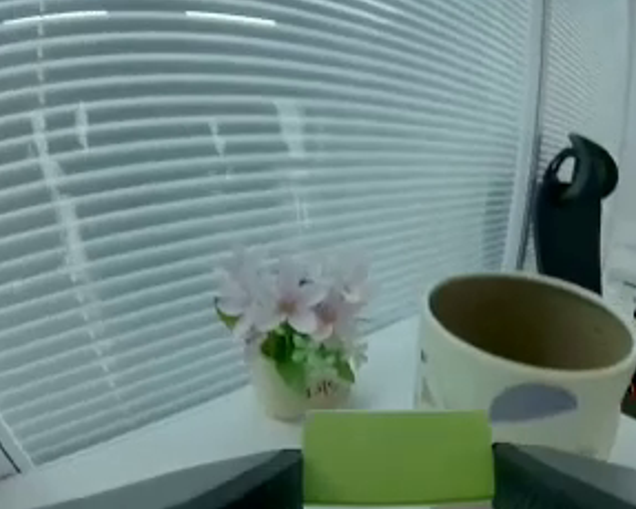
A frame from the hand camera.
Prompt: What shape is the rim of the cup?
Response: The rim of the cup is round.

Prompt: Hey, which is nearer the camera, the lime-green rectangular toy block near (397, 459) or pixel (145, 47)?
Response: the lime-green rectangular toy block near (397, 459)

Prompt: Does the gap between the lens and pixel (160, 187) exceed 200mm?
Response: yep

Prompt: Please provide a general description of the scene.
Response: A gripper holds a green object above a white surface. A small pot of pale pink flowers and a cream-coloured cup stand on that surface. Closed horizontal blinds fill most of the background.

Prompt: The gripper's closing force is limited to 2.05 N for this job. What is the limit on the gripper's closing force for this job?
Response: 2.05 N

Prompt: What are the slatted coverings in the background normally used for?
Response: They are normally used to control light and provide privacy.

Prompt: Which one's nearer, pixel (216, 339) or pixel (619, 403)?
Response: pixel (619, 403)

